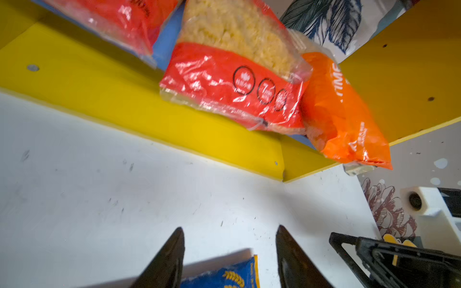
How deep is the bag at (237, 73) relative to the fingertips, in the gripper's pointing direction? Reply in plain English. Estimated 8.2 cm.
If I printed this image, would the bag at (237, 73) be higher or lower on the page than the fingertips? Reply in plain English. The bag at (237, 73) is higher in the image.
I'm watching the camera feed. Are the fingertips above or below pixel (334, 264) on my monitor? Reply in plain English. The fingertips appear above pixel (334, 264) in the shot.
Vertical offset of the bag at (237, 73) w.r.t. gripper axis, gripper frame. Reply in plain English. Nudge it 7.4 cm up.
